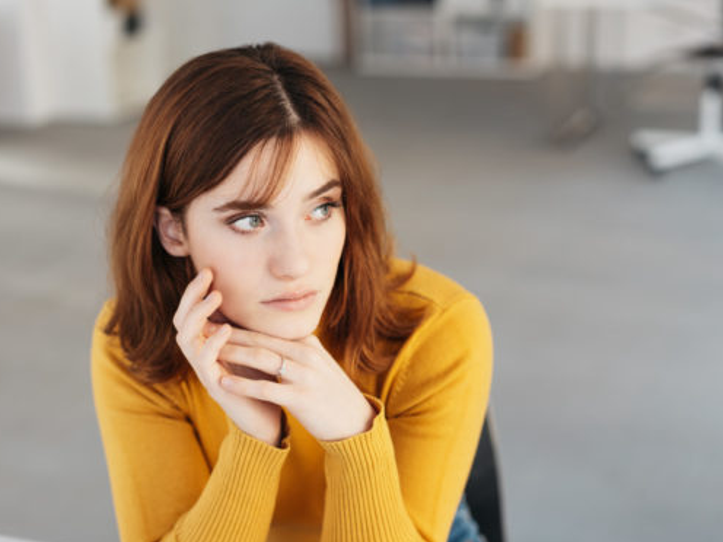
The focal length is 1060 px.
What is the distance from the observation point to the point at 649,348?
10.2ft

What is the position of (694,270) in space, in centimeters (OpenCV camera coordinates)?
(118, 0, 375)

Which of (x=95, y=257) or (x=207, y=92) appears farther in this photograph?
(x=95, y=257)

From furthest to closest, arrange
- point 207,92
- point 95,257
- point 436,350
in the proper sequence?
point 95,257 → point 436,350 → point 207,92

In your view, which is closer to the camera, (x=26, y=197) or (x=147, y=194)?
(x=147, y=194)

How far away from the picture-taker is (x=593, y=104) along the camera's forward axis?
633 centimetres

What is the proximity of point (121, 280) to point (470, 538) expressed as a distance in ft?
1.76

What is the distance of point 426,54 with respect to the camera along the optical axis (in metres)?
7.92

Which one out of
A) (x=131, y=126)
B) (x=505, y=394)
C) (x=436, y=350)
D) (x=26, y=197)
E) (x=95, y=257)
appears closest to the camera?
(x=436, y=350)

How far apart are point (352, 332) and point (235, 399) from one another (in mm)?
204

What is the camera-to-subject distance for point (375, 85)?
7262 millimetres

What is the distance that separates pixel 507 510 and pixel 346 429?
4.57 feet

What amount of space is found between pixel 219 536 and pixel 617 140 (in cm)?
478

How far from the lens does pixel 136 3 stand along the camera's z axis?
6713 millimetres

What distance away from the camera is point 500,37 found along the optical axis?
25.3 feet

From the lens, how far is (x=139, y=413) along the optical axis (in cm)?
122

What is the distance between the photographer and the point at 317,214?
1087 mm

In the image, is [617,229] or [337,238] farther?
[617,229]

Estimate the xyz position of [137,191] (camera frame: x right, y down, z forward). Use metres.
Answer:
(-0.23, -0.08, 1.10)

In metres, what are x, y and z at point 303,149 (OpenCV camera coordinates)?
(-0.06, -0.12, 1.05)

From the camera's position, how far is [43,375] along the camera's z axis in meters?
3.12

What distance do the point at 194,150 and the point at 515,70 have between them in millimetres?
6793

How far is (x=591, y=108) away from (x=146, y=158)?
542 centimetres
